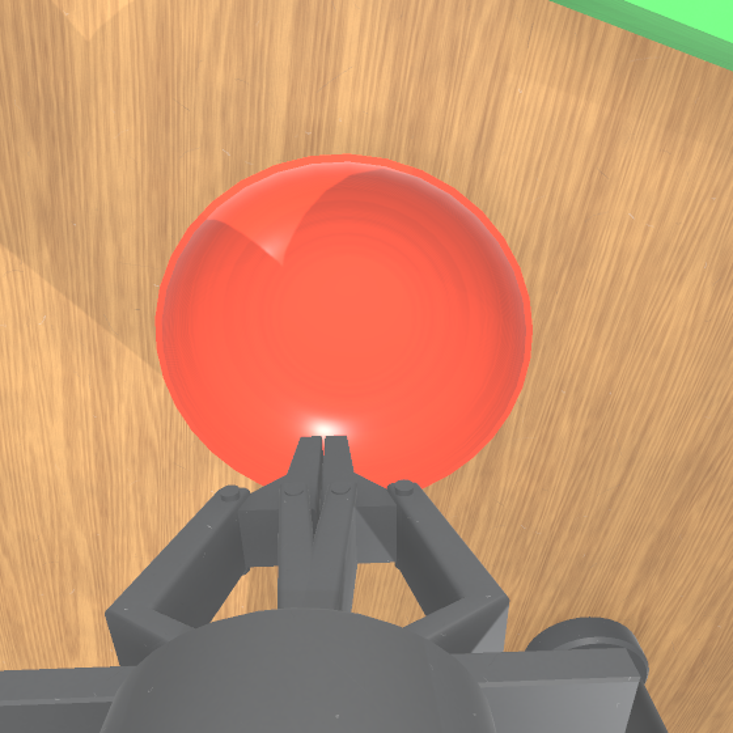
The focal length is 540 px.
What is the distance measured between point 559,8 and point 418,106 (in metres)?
0.07

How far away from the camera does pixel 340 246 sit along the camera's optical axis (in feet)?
0.92

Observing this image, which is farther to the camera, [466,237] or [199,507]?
[199,507]

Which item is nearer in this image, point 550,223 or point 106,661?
point 550,223

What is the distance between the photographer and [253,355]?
29.9 centimetres

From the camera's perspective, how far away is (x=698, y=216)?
0.915 ft

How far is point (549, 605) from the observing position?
39.6 cm

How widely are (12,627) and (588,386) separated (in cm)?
44.1

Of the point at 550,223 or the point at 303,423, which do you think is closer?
the point at 550,223

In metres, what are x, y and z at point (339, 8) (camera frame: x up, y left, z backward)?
(0.159, 0.012, -0.239)

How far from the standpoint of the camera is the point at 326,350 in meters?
0.30

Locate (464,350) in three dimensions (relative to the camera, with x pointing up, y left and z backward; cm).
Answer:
(0.9, -5.3, -29.2)

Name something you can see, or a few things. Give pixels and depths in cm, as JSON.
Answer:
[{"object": "bowl", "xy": [344, 321], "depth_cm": 29.7}]

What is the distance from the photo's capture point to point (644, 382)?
31.9cm

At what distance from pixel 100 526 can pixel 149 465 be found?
0.06 metres

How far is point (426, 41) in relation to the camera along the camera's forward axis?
0.24 meters

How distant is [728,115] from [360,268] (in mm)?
192

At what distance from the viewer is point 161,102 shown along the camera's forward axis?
0.833 feet
